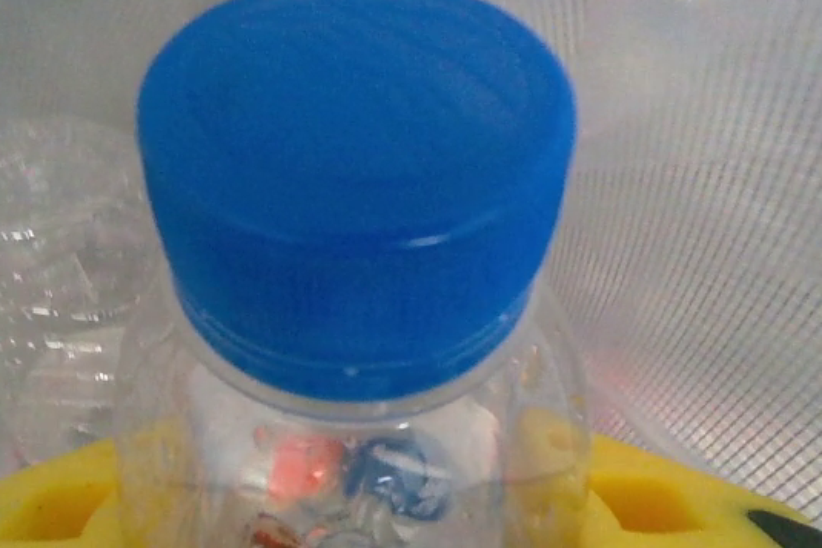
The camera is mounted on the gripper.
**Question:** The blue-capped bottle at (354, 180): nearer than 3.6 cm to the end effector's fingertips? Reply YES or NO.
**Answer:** NO

